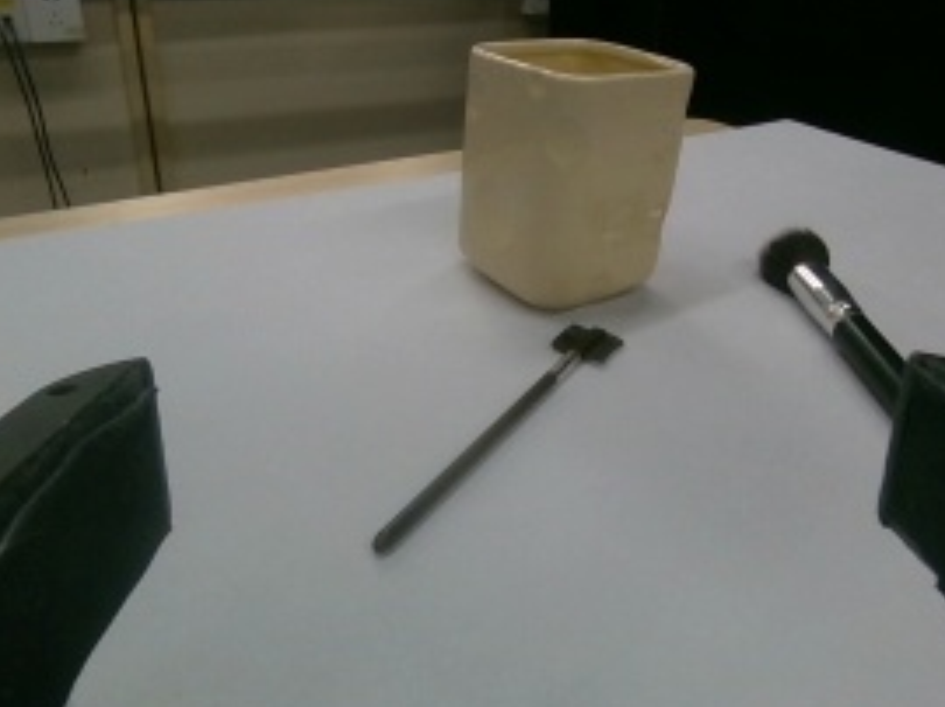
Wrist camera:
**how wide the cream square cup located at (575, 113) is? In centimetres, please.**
9.4 cm.

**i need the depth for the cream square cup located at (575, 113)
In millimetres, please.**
304 mm.

